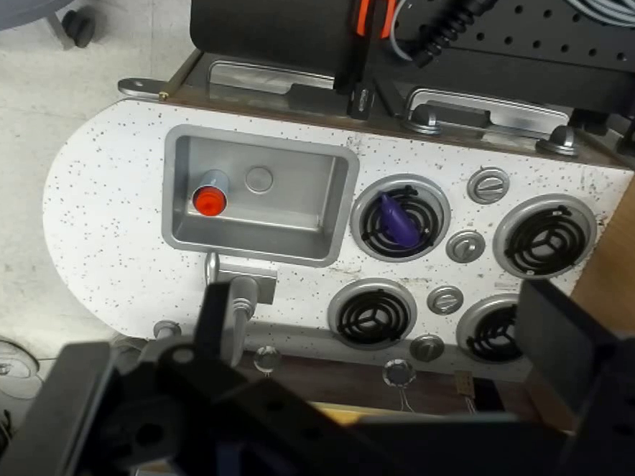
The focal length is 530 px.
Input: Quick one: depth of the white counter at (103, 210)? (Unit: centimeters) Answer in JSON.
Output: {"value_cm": 71.8}
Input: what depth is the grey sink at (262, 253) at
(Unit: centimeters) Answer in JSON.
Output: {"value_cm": 75.1}
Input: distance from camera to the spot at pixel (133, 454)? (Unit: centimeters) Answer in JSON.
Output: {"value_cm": 8.7}
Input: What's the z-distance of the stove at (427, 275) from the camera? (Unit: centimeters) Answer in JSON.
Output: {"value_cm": 78.5}
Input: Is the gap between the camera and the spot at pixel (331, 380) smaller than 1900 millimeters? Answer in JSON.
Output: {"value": true}
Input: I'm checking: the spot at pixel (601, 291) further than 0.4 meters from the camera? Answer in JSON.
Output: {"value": true}
